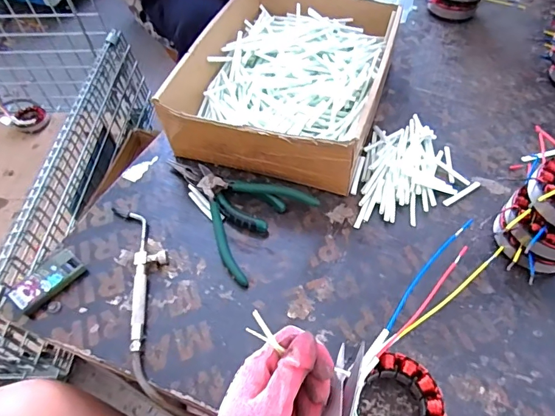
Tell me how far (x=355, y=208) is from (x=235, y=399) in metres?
0.258

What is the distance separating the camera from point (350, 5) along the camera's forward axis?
63.7 centimetres

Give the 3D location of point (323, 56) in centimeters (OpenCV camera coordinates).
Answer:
(6.8, -21.6, 59.5)

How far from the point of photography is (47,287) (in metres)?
0.447

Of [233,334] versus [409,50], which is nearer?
[233,334]

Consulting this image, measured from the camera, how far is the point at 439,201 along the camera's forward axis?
0.491m

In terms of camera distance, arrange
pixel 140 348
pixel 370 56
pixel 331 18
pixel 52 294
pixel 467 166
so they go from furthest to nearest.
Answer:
pixel 331 18 → pixel 370 56 → pixel 467 166 → pixel 52 294 → pixel 140 348

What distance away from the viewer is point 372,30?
2.100 feet

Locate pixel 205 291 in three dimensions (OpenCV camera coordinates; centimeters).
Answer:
(-7.2, 8.6, 44.2)

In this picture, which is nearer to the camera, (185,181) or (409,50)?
(185,181)

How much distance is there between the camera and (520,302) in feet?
1.342

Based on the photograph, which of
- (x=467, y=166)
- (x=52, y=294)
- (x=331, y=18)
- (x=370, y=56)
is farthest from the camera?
(x=331, y=18)

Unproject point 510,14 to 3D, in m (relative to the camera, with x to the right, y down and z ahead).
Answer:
(0.425, -0.354, 0.725)

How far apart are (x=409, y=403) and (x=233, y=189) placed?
287 mm

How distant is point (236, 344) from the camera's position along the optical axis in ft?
1.344

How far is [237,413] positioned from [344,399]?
0.082 metres

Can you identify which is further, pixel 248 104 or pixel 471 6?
pixel 471 6

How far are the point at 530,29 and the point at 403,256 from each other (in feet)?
1.779

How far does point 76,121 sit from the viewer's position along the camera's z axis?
36.51 inches

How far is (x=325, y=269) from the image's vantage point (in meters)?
0.448

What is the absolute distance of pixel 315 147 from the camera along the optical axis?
1.452ft

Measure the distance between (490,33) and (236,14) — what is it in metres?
0.439

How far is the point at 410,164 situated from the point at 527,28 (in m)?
0.431
